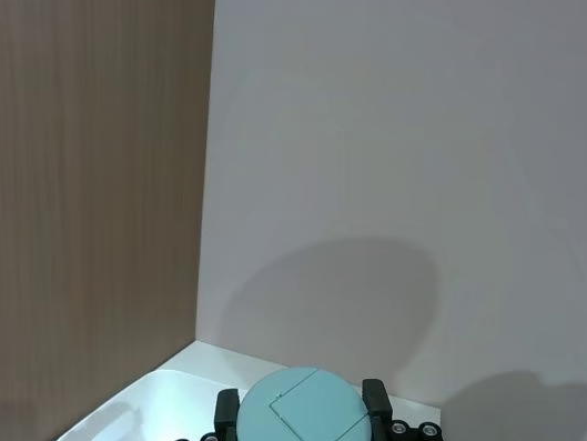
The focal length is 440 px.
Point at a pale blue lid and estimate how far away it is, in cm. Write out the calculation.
Pixel: (302, 419)
Edge pixels: (238, 436), (369, 425)
Size in pixels = sqrt((369 - 238)^2 + (436 - 425)^2) = 131 px
Actual size ≈ 4.9 cm
Depth = focal length * actual size / size in pixels = 440 * 4.9 / 131 = 16.5 cm
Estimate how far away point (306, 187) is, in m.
0.748
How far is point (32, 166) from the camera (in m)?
0.476
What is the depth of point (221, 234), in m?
0.829
